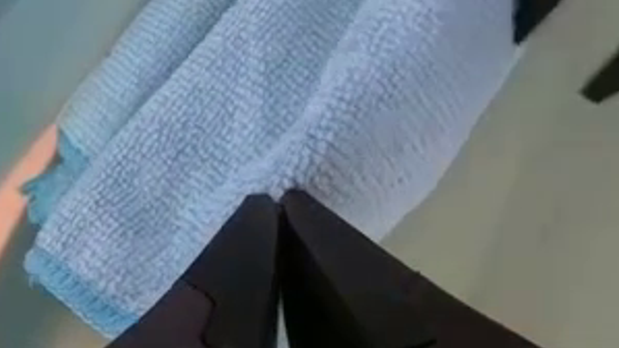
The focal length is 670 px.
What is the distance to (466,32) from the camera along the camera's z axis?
0.134 metres

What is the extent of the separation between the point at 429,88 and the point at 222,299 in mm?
76

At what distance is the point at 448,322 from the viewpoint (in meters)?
0.068

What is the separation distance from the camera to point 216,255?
0.081m

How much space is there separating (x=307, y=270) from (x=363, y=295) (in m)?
0.013

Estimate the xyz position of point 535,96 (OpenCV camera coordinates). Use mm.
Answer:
(60, -21, 190)

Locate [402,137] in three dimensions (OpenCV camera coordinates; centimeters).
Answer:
(1.7, -0.7, 13.1)

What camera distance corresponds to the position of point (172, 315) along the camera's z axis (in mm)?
66

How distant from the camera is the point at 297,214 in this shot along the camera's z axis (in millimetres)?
97

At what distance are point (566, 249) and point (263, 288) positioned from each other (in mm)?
132

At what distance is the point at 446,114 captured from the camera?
0.135m

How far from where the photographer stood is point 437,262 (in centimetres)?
18.4

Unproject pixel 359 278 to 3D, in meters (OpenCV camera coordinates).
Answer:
(0.005, 0.011, 0.077)

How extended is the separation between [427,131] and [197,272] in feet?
0.231

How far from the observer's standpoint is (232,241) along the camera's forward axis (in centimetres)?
8.5

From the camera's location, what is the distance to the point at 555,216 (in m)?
0.186
